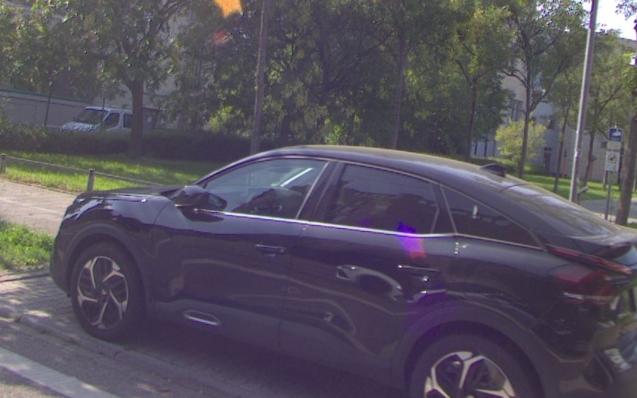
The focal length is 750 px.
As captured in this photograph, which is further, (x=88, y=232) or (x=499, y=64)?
(x=499, y=64)

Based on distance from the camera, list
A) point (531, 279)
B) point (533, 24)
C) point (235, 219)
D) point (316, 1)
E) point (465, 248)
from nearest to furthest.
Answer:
point (531, 279)
point (465, 248)
point (235, 219)
point (316, 1)
point (533, 24)

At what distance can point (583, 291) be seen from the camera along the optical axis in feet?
13.0

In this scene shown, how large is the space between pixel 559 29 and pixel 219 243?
27171 millimetres

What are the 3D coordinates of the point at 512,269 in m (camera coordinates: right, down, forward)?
(0.99, 0.34, 3.91)

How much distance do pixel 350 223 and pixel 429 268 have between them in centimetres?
70

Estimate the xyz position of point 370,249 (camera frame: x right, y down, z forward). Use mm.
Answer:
(300, 279, 4397)

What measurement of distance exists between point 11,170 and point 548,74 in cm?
2117

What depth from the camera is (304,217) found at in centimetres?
459

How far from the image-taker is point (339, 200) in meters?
4.63

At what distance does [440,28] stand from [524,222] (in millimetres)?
17670

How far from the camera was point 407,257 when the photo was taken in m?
4.29

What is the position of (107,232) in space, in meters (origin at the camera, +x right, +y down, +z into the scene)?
(-1.49, 0.23, 5.23)

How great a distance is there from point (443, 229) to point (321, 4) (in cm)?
1669

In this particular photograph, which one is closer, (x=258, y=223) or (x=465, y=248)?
(x=465, y=248)

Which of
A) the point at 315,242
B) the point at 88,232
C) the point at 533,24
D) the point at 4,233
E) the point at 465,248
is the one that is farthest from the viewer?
the point at 533,24

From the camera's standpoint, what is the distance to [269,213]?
5074 mm

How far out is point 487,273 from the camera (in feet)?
13.3

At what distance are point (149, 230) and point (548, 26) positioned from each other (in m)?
25.4

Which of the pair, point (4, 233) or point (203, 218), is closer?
point (203, 218)

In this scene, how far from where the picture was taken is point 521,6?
28.4 meters

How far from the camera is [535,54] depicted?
2916 centimetres

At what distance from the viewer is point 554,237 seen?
13.5ft
